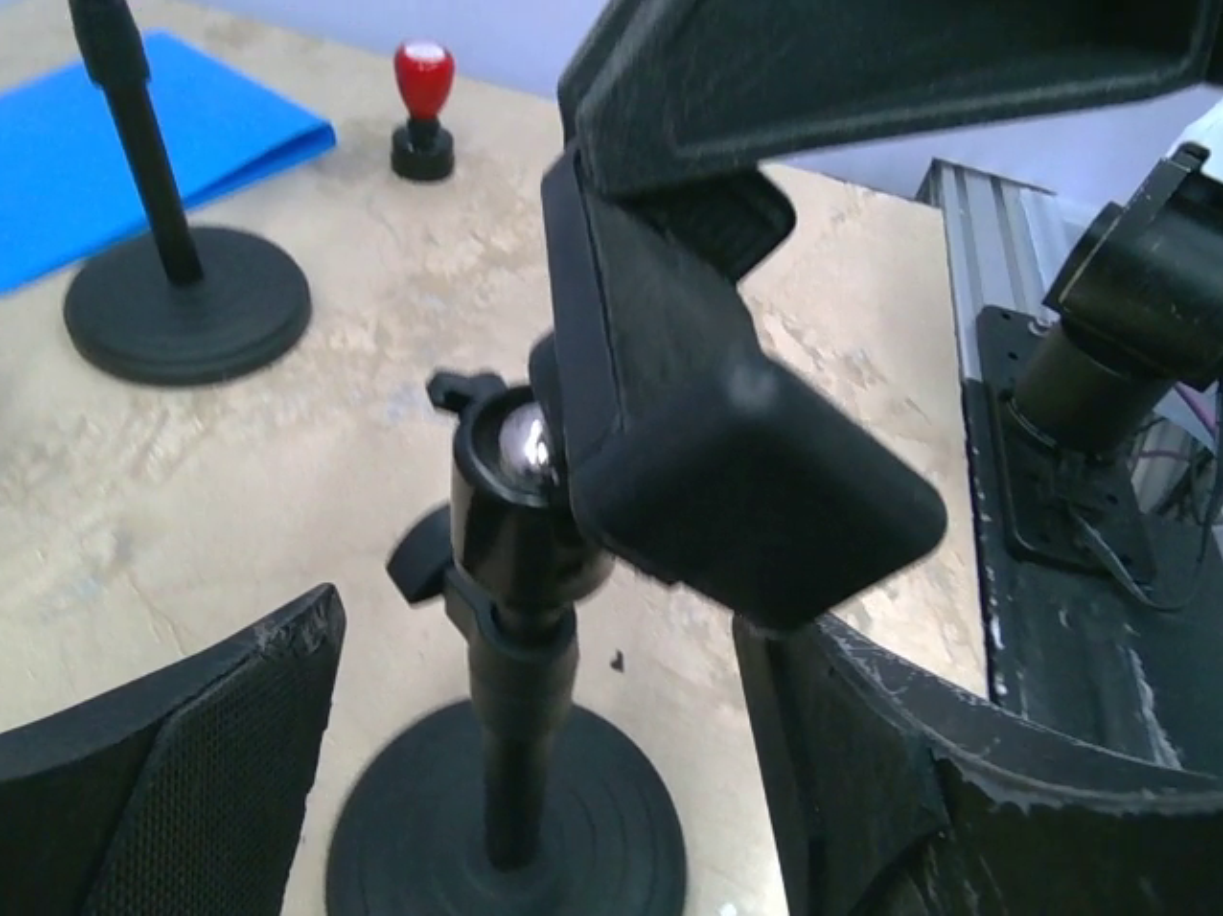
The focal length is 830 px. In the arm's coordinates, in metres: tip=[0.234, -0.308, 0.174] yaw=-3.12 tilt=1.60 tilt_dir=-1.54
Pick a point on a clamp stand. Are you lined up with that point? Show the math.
Clamp stand: at (510, 815)
Going straight down, the gripper lands at: (555, 603)
Offset right in the image ~ -0.003 m
Offset up in the image ~ -0.001 m
Image right, in the arm's axes = (cos(yaw), sin(yaw)) = (cos(-3.12), sin(-3.12)) = (-1.000, -0.022)
Image up, in the arm's axes = (-sin(yaw), cos(yaw)) = (0.022, -1.000)
Move = offset right * image right + offset up * image up = -0.003 * (-1.000, -0.022) + (-0.001) * (0.022, -1.000) = (0.003, 0.001) m
Target = tip + move = (0.234, -0.308) + (0.003, 0.001) = (0.237, -0.307) m
Length of the move = sqrt(0.003**2 + 0.001**2) = 0.003 m
Lined up (within 0.02 m)? 0.003 < 0.02, so yes
